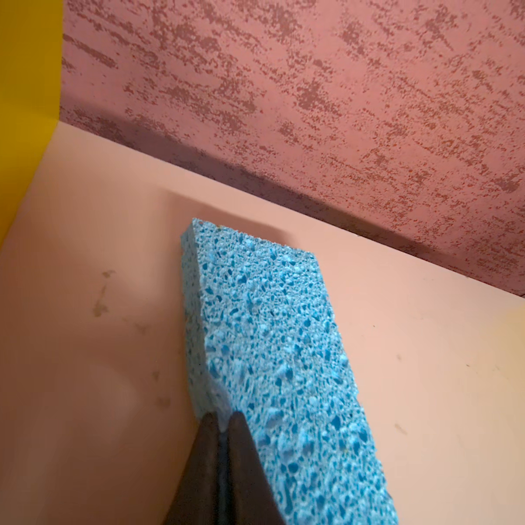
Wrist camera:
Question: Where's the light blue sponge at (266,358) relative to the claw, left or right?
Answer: right

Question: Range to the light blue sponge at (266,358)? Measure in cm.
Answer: 11.4 cm

